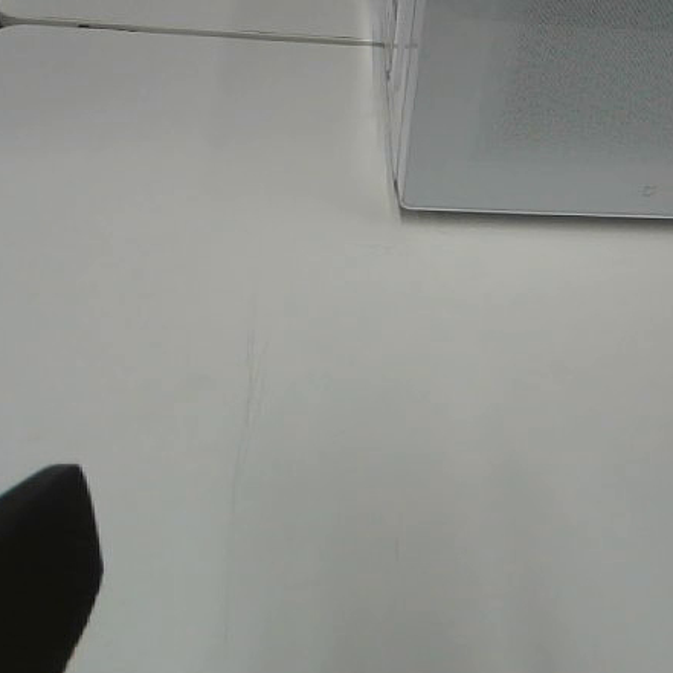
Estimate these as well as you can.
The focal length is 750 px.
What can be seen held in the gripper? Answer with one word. Nothing
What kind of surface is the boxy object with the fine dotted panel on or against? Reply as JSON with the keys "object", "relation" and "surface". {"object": "boxy object with a fine dotted panel", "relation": "on or against", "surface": "plain pale surface"}
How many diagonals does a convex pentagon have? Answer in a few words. Five diagonals
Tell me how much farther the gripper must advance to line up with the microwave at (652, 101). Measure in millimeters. 366 mm.
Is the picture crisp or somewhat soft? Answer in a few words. Somewhat soft and grainy
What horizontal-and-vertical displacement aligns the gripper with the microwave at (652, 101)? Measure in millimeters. Right by 154 mm; up by 34 mm.
